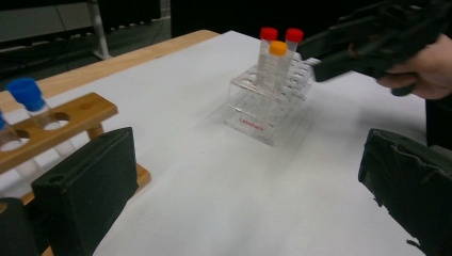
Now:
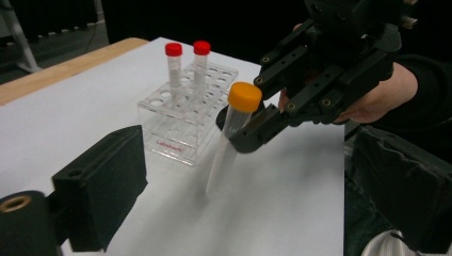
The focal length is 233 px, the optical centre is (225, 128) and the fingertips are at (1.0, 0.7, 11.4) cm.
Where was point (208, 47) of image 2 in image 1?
[301, 35]
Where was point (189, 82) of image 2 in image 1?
[274, 68]
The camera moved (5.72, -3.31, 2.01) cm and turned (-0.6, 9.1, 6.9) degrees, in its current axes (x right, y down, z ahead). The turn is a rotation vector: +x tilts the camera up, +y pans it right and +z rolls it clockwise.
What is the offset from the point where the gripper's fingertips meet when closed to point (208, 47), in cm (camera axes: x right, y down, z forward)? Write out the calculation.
In image 1: (301, 35)
Lens distortion: small
Corrected for the turn = (301, 35) rotated by (0.6, -9.1, -6.9) degrees = (251, 29)
Shift in x = 251 - 208 = 43 px
Pixels from centre = 251 - 225 = 26 px
Depth = (focal length · move right - pixels from centre · move ahead) / shift = (233 · 5.72 - 26 · 2.01) / 43 = (1332.76 - 52.26) / 43 = 1280.5 / 43 = 29.8 cm
Right of the camera = (x - centre x) · depth / focal length = (208 - 225) · 29.8 / 233 = -2.2 cm
Down from the camera = (y - centre y) · depth / focal length = (47 - 128) · 29.8 / 233 = -10.4 cm
Offset = (right, down, depth) - fingertips = (-2.2, -10.4, 29.8) - (1.0, 0.7, 11.4) = (-3.2, -11.1, 18.4) cm
Would closing now pinch that exact spot? no
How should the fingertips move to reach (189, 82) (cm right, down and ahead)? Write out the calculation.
In image 1: (274, 68)
Lens distortion: small
Corrected for the turn = (274, 68) rotated by (0.6, -9.1, -6.9) degrees = (229, 63)
Shift in x = 229 - 189 = 40 px
Pixels from centre = 229 - 225 = 4 px
Depth = (focal length · move right - pixels from centre · move ahead) / shift = (233 · 5.72 - 4 · 2.01) / 40 = (1332.76 - 8.04) / 40 = 1324.72 / 40 = 33.1 cm
Right of the camera = (x - centre x) · depth / focal length = (189 - 225) · 33.1 / 233 = -5.1 cm
Down from the camera = (y - centre y) · depth / focal length = (82 - 128) · 33.1 / 233 = -6.5 cm
Offset = (right, down, depth) - fingertips = (-5.1, -6.5, 33.1) - (1.0, 0.7, 11.4) = (-6.1, -7.2, 21.7) cm
Would closing now pinch that exact spot? no
